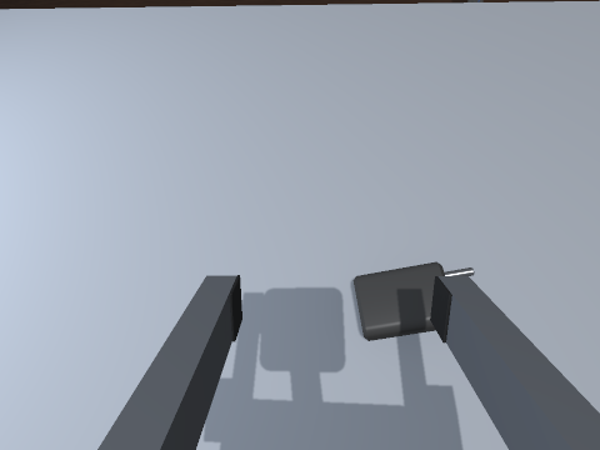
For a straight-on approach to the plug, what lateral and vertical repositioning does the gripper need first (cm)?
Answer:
right: 3.5, down: 2.7
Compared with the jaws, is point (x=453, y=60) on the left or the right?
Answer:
right
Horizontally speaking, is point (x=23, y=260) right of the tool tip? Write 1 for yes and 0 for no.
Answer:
0
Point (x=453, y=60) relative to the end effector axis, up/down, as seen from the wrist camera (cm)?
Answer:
up: 10.1
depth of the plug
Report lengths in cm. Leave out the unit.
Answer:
18.8
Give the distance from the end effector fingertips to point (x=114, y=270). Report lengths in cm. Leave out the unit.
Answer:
18.3
